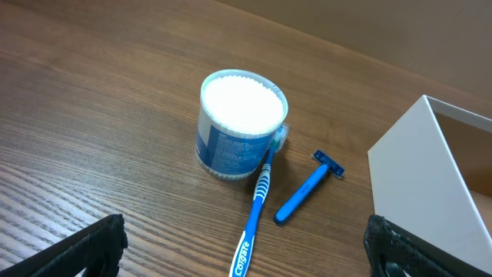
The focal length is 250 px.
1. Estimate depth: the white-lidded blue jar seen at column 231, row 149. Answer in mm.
Around 224 mm.
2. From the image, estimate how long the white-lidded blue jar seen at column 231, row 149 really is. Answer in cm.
Somewhere around 11.0 cm.
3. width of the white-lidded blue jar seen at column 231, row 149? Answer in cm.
Best guess: 7.1 cm.
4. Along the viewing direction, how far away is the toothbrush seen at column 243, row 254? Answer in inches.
It's about 8.4 in away.
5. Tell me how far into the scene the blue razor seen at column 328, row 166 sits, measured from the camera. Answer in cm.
The blue razor seen at column 328, row 166 sits about 29.8 cm away.
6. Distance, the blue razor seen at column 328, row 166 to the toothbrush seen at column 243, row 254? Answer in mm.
My estimate is 147 mm.
